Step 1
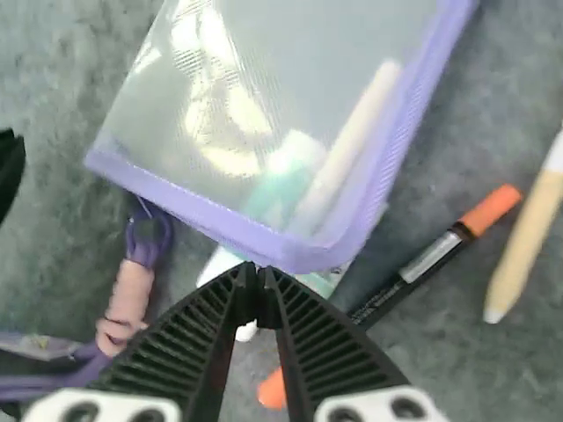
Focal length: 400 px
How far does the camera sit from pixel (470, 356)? 16.4 cm.
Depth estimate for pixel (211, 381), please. 9.0 cm.
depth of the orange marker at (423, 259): 17.1 cm.
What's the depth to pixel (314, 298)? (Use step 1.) 11.1 cm.
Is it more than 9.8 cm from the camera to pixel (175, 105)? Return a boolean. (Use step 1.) True
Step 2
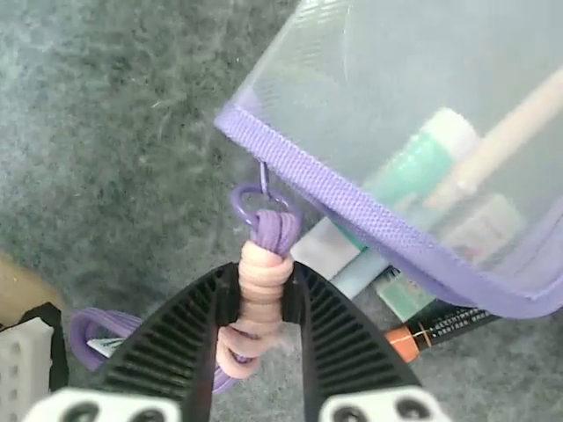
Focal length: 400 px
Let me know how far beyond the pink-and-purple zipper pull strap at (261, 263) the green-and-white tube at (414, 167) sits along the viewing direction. 3.1 cm.
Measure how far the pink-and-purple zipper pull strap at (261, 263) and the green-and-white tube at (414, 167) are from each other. 7.2 cm.
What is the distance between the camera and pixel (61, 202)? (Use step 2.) 17.8 cm.
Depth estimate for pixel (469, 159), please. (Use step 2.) 15.0 cm.
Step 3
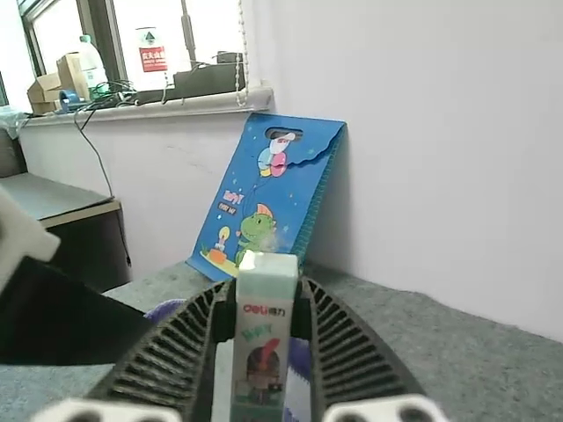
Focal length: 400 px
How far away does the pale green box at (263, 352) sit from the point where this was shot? 12.0 cm.
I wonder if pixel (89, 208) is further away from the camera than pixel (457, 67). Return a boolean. True
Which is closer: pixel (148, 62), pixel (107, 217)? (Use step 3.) Pixel (148, 62).
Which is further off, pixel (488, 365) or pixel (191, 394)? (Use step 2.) Pixel (488, 365).
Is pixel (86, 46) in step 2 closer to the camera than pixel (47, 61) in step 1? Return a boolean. True
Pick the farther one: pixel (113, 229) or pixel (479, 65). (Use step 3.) Pixel (113, 229).
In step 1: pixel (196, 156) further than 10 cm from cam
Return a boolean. True
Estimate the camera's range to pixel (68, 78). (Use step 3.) 121.5 cm.
